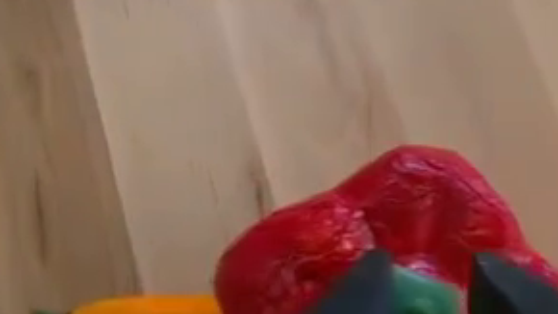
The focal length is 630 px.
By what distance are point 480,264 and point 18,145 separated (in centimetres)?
15.9

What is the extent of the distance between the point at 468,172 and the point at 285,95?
90mm

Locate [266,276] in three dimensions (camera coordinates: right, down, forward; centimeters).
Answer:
(-0.2, 2.2, 11.5)

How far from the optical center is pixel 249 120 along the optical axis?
0.197 metres

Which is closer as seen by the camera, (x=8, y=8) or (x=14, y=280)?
(x=14, y=280)

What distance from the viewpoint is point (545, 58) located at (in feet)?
0.611

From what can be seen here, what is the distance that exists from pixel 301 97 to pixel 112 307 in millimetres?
81

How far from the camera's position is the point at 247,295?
116mm

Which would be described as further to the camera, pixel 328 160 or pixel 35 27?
pixel 35 27

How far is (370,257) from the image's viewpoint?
0.098 m

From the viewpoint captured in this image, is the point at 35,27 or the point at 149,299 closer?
the point at 149,299

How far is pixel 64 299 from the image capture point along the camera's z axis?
0.194 metres

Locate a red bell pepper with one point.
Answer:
[401,293]

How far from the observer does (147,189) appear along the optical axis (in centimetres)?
19.7

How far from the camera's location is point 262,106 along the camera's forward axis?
0.647 ft

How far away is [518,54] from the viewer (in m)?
0.188

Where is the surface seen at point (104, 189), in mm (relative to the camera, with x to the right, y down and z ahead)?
(-51, 10, 199)

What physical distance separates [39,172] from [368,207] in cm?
12.4
